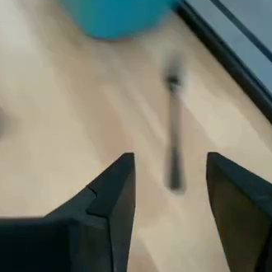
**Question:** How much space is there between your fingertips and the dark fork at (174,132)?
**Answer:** 0.239 metres.

